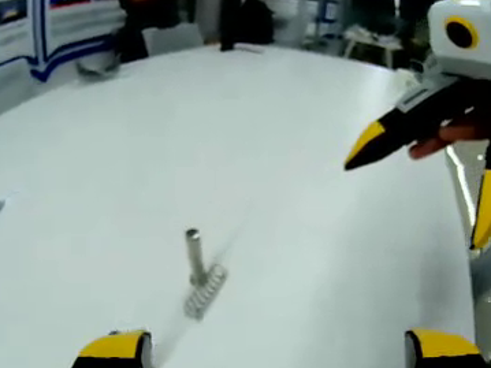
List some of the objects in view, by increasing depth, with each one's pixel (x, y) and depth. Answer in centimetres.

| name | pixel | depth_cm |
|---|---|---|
| metal spring | [201, 297] | 23.0 |
| metal cylinder | [198, 277] | 23.6 |
| gray mesh chair | [182, 36] | 132.2 |

